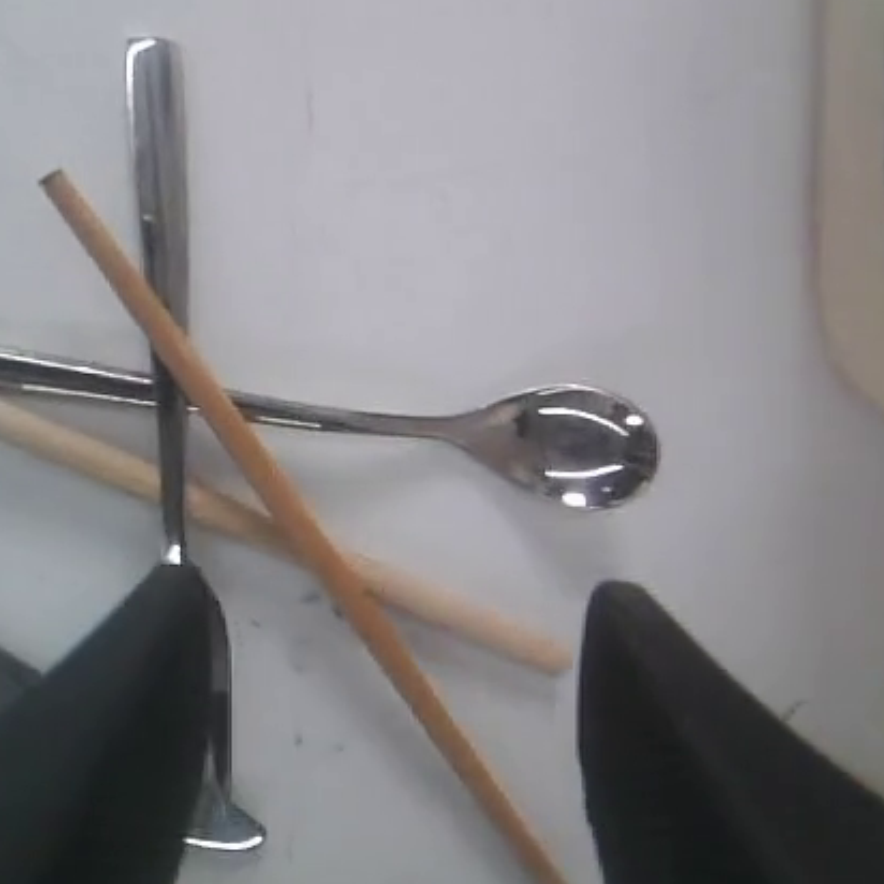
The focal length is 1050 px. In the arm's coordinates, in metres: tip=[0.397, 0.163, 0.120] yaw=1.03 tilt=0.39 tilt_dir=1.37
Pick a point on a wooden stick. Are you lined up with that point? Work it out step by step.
Wooden stick: at (177, 355)
Spot straight below the gripper: (209, 449)
Offset right in the picture ~ -0.007 m
Offset up in the picture ~ 0.021 m
Picture right, in the arm's axes = (cos(yaw), sin(yaw)) = (cos(1.03), sin(1.03)) = (0.515, 0.857)
Picture up, in the arm's axes = (-sin(yaw), cos(yaw)) = (-0.857, 0.515)
Move = offset right * picture right + offset up * picture up = -0.007 * (0.515, 0.857) + 0.021 * (-0.857, 0.515) = (-0.022, 0.005) m
New position = tip + move = (0.397, 0.163) + (-0.022, 0.005) = (0.375, 0.168) m
Length of the move = sqrt((-0.022)**2 + 0.005**2) = 0.023 m
Lined up (within 0.02 m)? 0.023 >= 0.02, so no
